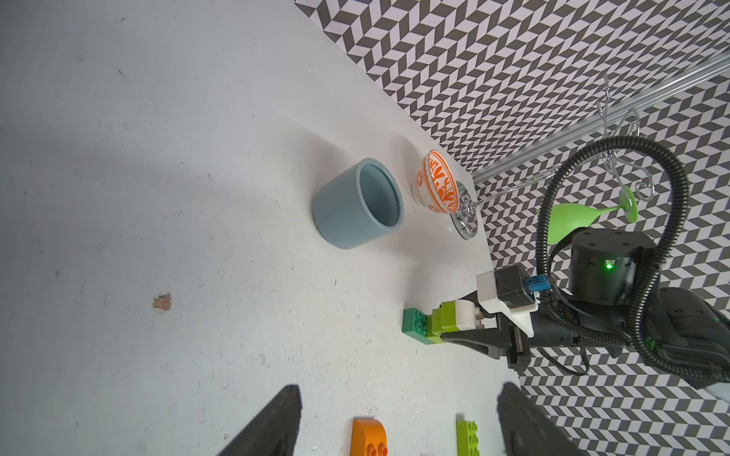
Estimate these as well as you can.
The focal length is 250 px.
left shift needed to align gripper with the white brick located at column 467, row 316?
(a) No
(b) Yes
a
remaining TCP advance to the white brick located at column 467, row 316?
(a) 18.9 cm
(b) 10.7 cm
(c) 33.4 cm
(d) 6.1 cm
a
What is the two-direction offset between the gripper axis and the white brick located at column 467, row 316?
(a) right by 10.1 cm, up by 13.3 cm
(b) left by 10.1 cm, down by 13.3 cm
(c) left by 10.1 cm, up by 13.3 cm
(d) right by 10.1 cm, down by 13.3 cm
d
